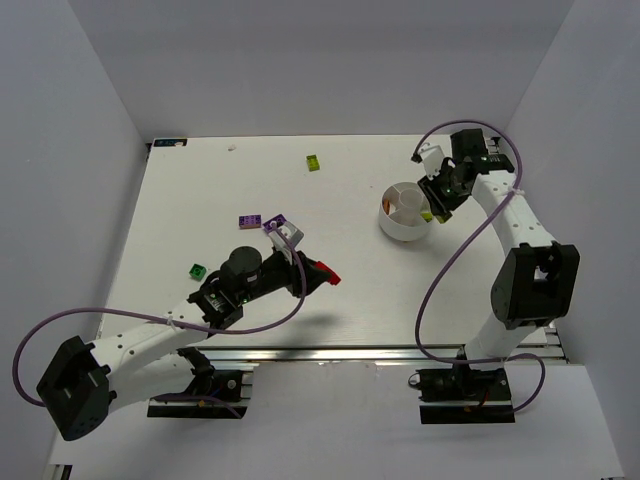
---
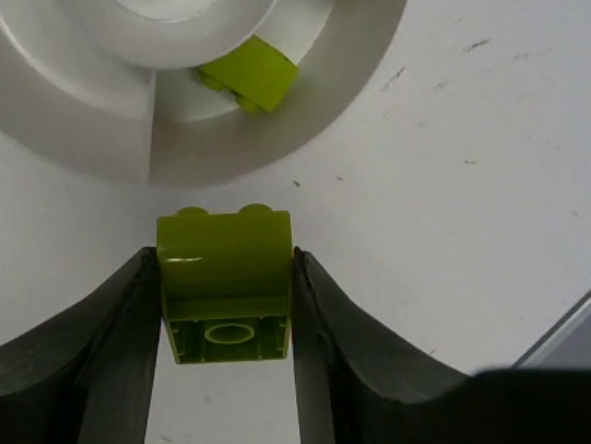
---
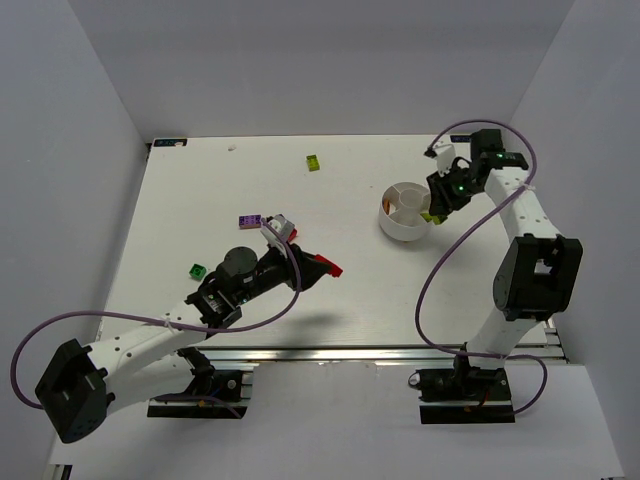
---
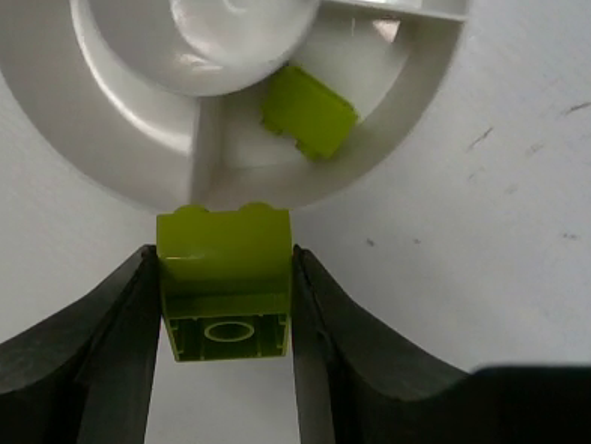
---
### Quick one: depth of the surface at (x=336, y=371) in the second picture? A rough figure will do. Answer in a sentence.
It's about 8cm away.

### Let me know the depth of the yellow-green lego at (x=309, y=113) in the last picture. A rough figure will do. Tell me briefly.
Roughly 21cm from the viewpoint.

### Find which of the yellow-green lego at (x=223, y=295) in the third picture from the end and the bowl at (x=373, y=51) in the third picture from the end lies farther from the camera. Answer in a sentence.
I'd go with the bowl.

